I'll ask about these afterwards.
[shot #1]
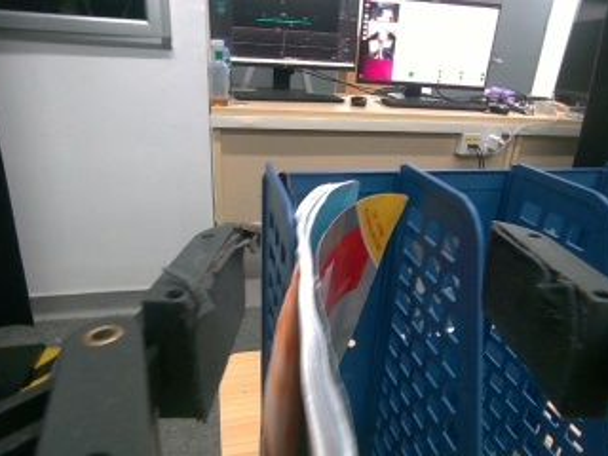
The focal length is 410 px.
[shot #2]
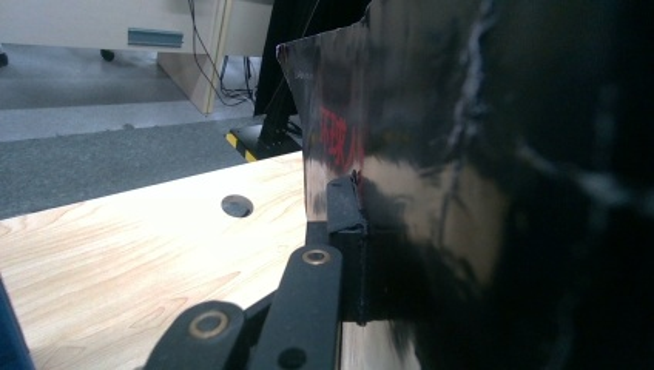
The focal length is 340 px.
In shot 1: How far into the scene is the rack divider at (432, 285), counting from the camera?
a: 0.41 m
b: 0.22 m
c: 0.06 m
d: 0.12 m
b
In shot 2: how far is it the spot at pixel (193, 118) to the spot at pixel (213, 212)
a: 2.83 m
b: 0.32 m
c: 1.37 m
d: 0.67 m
c
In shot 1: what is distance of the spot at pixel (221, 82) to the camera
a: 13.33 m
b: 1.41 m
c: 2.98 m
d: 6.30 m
b
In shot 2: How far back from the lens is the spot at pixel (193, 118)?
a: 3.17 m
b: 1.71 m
b
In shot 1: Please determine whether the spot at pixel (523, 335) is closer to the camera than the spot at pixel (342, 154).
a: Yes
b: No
a
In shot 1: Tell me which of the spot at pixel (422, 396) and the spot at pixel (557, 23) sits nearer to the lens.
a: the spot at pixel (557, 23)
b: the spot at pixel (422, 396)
b
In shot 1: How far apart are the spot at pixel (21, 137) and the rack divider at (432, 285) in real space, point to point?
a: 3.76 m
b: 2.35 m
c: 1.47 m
c
